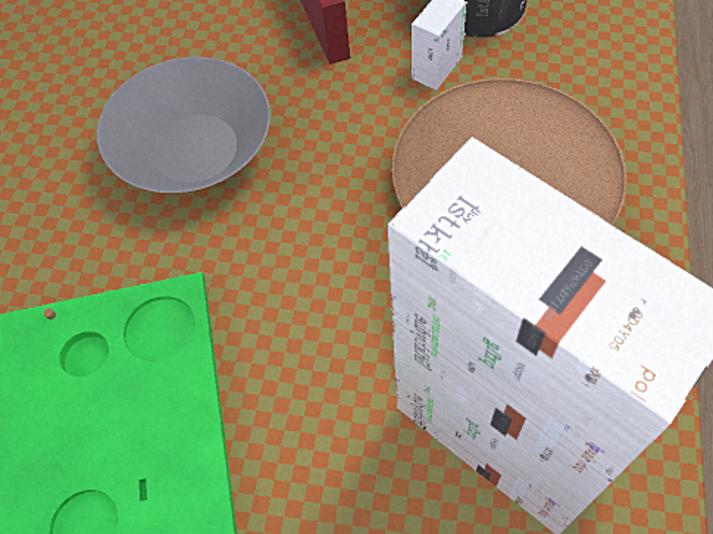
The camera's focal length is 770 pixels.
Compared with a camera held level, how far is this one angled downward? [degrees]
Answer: Roughly 62 deg
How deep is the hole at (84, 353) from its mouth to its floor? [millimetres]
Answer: Roughly 9 millimeters
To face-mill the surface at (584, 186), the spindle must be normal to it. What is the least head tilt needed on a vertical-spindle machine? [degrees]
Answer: Roughly 0 deg
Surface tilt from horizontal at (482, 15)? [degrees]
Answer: Roughly 88 deg
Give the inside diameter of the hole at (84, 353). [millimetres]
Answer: Roughly 34 millimeters
